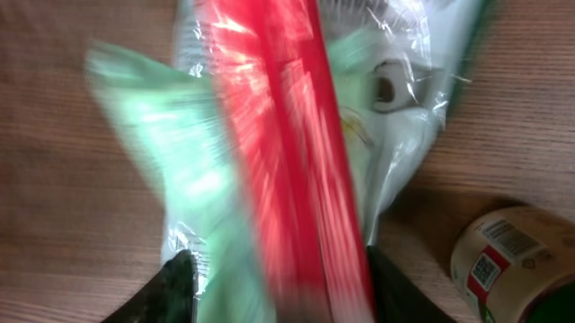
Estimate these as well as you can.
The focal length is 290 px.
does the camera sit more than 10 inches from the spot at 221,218 No.
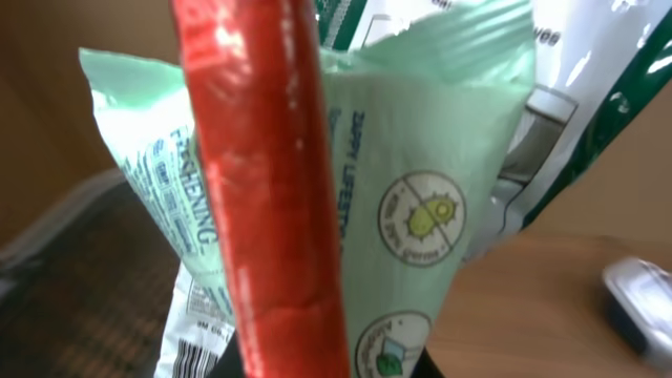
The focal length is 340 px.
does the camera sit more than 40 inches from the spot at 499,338 No.
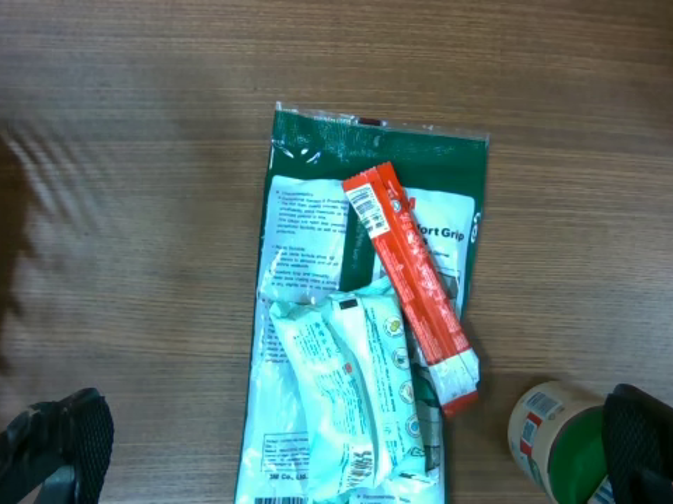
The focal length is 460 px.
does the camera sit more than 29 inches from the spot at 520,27 No.
